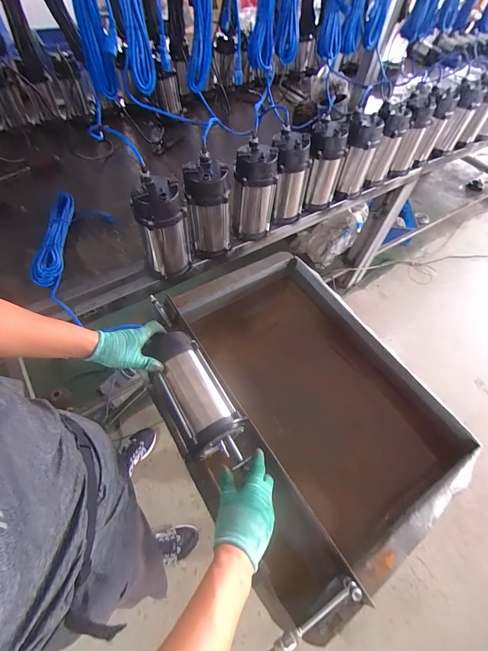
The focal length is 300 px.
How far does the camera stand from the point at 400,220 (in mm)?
2025

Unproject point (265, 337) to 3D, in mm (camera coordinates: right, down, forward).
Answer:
(66, 37, 937)

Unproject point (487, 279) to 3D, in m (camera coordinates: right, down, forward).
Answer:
(1.613, -0.302, 1.994)

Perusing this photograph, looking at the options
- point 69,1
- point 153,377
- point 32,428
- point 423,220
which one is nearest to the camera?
point 32,428

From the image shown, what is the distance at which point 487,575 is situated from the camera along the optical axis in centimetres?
118.3

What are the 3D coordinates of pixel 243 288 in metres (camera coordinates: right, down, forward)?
(-0.002, -0.116, 0.951)

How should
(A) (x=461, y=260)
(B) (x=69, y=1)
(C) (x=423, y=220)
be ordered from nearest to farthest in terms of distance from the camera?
(B) (x=69, y=1) < (A) (x=461, y=260) < (C) (x=423, y=220)

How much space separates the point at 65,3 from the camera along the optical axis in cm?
78.4

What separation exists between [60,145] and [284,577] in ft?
5.143

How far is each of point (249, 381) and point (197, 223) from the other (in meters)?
0.474

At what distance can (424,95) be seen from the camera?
1.076 metres

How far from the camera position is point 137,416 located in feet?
4.601

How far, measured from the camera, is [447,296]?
1913 mm

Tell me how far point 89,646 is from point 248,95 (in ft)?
7.692

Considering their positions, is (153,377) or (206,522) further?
(206,522)

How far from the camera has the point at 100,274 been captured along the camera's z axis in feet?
2.854

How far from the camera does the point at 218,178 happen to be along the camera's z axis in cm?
73.1

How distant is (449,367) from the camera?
1637 mm

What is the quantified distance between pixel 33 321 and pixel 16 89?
1070mm

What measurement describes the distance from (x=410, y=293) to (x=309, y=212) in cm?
120.4

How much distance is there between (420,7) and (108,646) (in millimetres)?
2495

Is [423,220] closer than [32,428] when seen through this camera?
No

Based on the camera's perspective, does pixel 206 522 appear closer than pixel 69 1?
No
